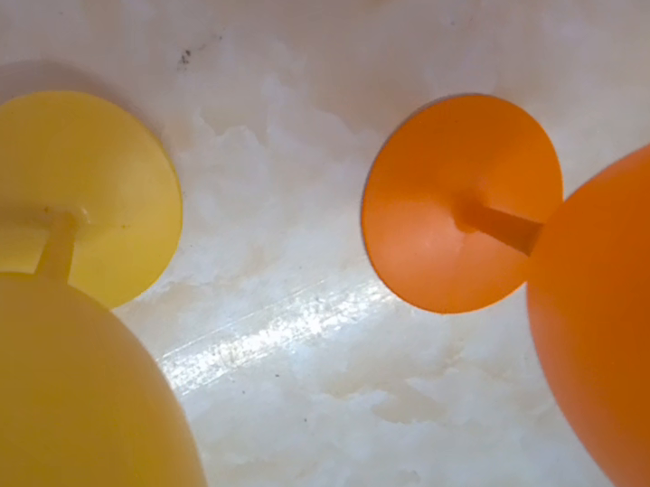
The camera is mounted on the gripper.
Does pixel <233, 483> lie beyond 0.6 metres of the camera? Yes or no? no
